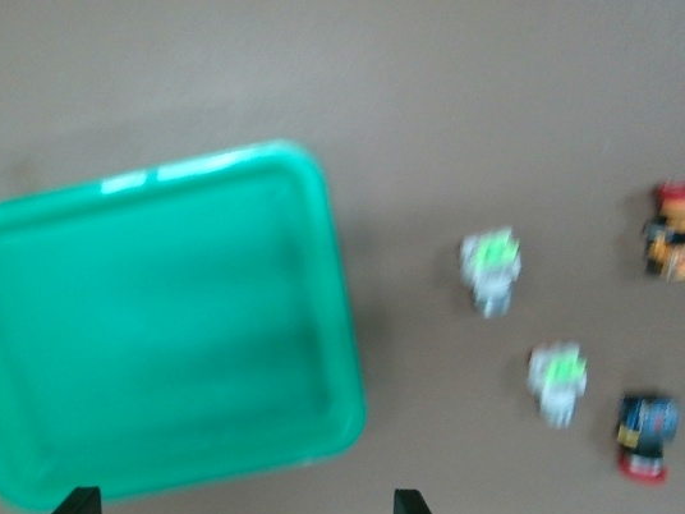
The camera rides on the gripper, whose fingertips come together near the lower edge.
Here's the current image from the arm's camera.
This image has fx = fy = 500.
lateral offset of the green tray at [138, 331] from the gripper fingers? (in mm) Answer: 113 mm to the left
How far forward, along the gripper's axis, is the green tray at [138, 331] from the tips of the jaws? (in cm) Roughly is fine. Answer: 27 cm
